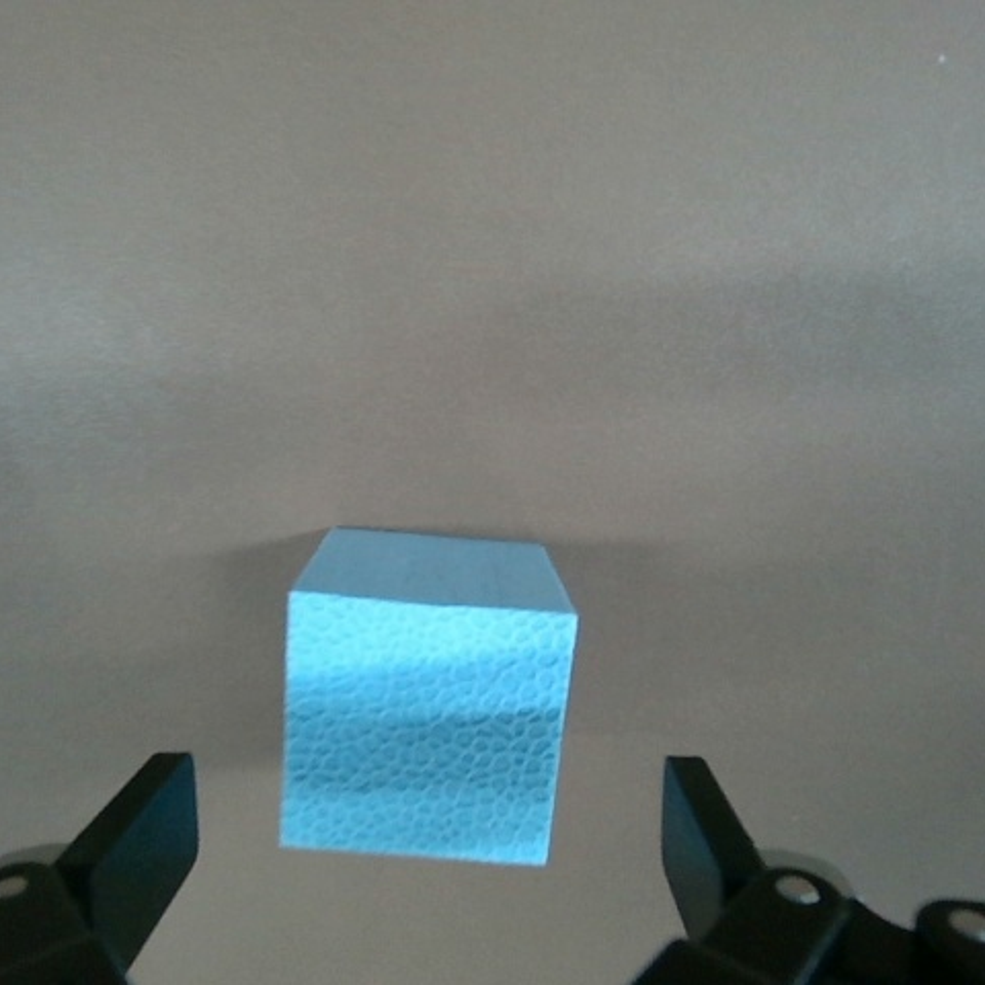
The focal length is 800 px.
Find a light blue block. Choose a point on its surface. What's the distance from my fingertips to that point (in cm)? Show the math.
Where the fingertips would meet: at (428, 802), depth ≈ 16.4 cm
Light blue block: at (423, 700), depth ≈ 16.6 cm
Ahead = object depth - fingertip depth = 16.6 - 16.4 = 0.2 cm
Right of the fingertips ≈ -0.1 cm
Down from the fingertips ≈ -2.1 cm
Straight-line distance = sqrt(ahead^2 + right^2 + down^2) = sqrt(0.2^2 + (-0.1)^2 + (-2.1)^2) = 2.1 cm
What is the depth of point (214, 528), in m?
0.222
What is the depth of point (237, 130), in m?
0.202
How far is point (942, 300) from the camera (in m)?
0.218
